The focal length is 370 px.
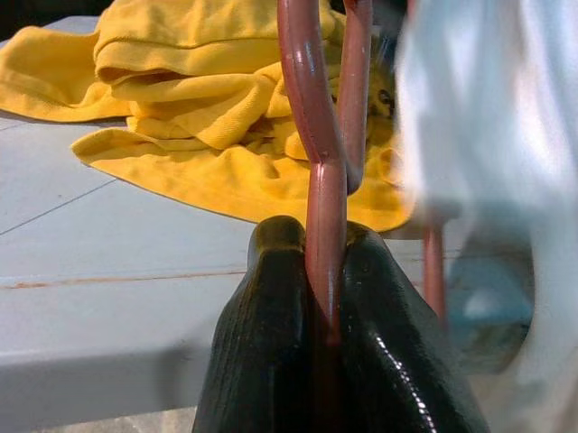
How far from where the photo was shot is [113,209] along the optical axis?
185mm

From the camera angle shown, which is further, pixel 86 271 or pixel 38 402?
pixel 86 271

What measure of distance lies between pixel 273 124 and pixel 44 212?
131 millimetres

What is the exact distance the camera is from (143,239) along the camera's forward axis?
0.169 meters

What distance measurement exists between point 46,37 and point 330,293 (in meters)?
0.306

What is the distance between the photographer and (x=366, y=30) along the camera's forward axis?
0.107 m

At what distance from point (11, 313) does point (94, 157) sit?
0.372 ft

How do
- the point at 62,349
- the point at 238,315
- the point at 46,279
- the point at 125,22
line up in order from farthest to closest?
the point at 125,22
the point at 46,279
the point at 62,349
the point at 238,315

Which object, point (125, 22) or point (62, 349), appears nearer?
point (62, 349)

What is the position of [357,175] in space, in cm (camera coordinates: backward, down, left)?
(-8.4, -1.0, -1.5)

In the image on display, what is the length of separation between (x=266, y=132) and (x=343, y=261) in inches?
6.65

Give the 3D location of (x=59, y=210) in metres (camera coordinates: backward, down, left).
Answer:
(-0.181, -0.003, 0.116)

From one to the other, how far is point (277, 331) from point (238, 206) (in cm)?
13.6

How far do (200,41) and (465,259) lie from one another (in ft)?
0.629

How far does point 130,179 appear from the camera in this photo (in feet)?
0.671

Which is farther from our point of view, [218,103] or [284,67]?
[218,103]

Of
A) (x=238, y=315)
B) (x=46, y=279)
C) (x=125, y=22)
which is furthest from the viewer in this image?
(x=125, y=22)

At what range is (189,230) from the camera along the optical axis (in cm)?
17.6

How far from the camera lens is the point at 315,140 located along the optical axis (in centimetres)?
7.4

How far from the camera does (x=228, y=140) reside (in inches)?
8.61

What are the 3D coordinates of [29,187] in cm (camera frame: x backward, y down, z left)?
(-19.6, -1.6, 14.2)

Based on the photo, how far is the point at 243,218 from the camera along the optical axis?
183mm

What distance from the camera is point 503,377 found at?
0.491ft
